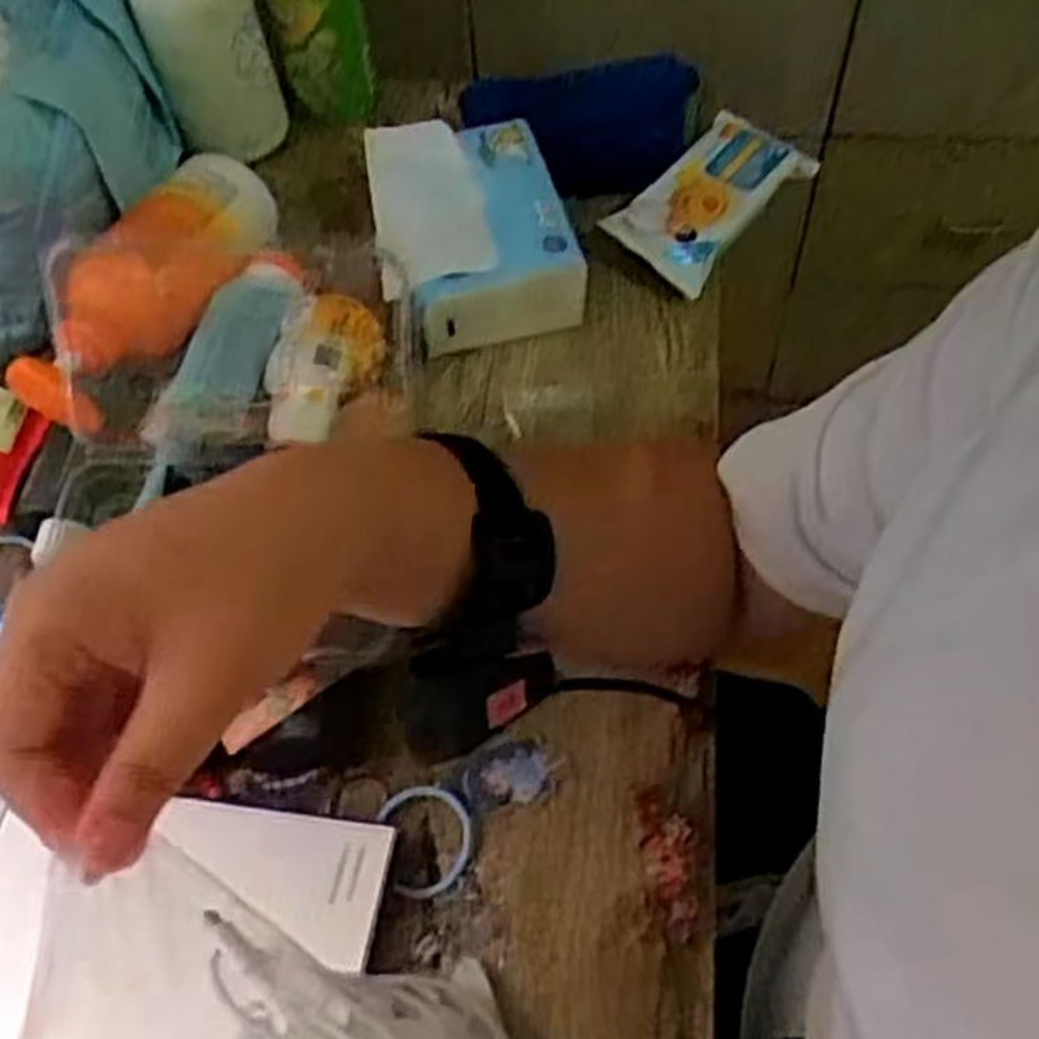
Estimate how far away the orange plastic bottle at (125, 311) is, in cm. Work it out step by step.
Opposite edges: (246, 166), (21, 402)
Physical size ≈ 18.7 cm
Apparent size = √((246 - 21)² + (402 - 166)²) = 326 px
Focal length ≈ 1050 px
Distance = focal length × physical size / apparent size = 1050 × 18.7 / 326 = 60.2 cm
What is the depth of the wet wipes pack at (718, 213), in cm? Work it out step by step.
Opposite edges: (770, 134), (647, 264)
Physical size ≈ 11.6 cm
Apparent size = √((770 - 647)² + (264 - 134)²) = 179 px
Distance = focal length × physical size / apparent size = 1050 × 11.6 / 179 = 68.0 cm
